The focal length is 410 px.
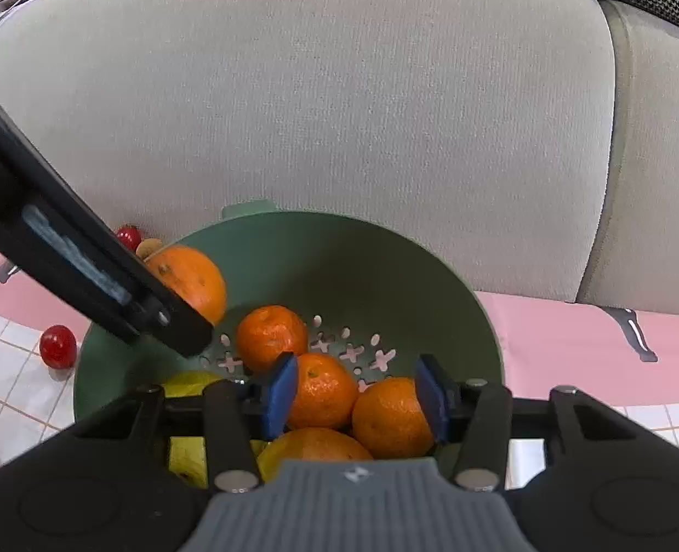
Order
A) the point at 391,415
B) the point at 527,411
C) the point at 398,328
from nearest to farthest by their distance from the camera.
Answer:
the point at 527,411 < the point at 391,415 < the point at 398,328

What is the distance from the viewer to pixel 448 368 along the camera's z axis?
0.201m

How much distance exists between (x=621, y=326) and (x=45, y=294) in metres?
0.492

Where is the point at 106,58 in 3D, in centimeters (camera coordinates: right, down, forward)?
(-22.3, -20.2, 30.4)

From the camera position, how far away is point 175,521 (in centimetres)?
4.6

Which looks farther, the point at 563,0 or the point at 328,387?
the point at 563,0

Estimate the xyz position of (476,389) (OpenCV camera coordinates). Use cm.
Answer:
(3.5, 2.9, 9.8)

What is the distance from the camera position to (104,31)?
0.981 feet

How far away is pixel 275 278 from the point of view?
254 mm

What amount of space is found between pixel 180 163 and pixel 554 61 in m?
0.322

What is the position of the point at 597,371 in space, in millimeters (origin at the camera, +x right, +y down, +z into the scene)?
(183, 69, 247)

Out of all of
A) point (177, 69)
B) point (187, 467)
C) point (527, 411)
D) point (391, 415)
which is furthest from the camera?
point (177, 69)

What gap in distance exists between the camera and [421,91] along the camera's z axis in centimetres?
28.5

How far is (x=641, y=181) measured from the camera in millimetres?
282

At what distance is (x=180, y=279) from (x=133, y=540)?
13.0 cm

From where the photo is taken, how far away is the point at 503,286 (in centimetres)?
32.9

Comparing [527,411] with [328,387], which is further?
[328,387]

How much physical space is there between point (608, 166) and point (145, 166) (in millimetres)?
399

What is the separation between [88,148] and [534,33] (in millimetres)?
409

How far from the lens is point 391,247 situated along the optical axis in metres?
0.224

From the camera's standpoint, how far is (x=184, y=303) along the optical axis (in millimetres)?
136

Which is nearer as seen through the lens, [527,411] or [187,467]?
[527,411]

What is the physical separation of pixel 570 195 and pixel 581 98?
0.083 meters
